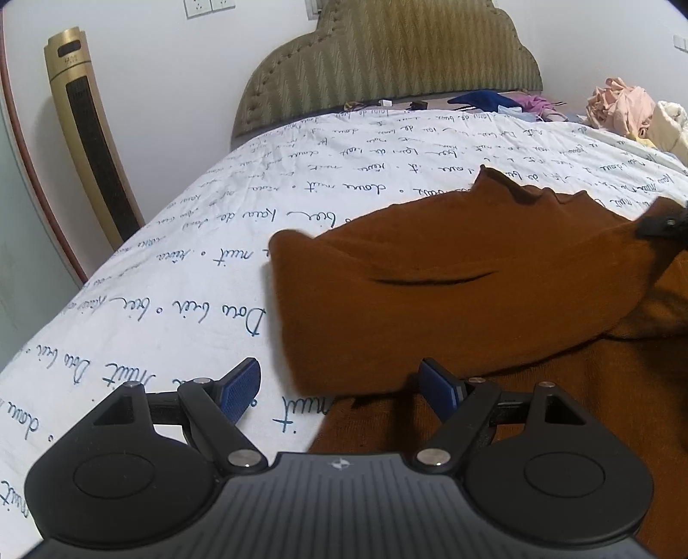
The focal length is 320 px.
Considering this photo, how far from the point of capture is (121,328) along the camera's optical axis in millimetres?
214

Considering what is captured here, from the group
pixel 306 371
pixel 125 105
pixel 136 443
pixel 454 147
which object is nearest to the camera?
pixel 136 443

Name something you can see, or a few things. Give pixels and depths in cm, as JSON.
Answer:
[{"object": "script-printed bedsheet", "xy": [172, 279], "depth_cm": 25.5}]

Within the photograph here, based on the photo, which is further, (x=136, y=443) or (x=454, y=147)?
(x=454, y=147)

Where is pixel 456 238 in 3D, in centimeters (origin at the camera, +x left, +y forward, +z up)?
(-10.3, 26.9, 4.1)

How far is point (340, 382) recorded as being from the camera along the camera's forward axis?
163mm

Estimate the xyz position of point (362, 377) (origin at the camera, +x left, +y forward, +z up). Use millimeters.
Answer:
(-12, 163, -48)

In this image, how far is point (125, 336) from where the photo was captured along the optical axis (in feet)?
0.683

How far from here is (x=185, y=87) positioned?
2.715 feet

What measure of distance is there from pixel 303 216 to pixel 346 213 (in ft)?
0.143

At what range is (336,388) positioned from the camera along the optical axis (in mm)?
162

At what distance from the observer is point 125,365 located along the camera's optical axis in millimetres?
189

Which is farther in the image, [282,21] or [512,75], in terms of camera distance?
[512,75]

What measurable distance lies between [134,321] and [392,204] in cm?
26.8

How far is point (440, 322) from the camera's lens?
0.185 meters

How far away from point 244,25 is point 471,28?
115.4 centimetres

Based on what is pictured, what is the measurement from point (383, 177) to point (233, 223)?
0.189m

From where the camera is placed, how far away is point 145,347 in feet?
0.662
